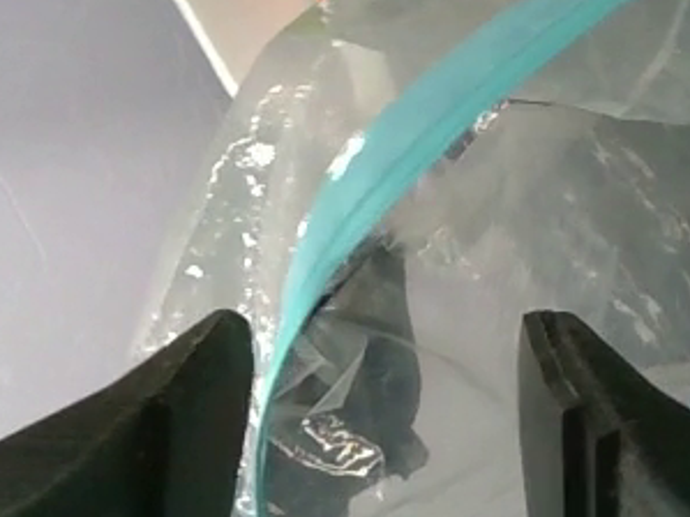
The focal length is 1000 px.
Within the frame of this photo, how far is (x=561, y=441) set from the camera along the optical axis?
0.11 meters

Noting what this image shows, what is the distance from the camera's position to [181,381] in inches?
4.79

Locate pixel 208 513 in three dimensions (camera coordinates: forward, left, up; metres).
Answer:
(0.127, 0.016, -0.031)

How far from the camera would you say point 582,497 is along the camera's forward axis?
0.350 feet

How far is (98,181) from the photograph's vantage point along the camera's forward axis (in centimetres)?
89.3

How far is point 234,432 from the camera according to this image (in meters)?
0.14

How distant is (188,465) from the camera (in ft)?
0.38

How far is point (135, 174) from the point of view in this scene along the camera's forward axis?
2.947 feet

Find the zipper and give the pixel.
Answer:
(476, 102)

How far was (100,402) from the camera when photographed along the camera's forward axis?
0.379 feet
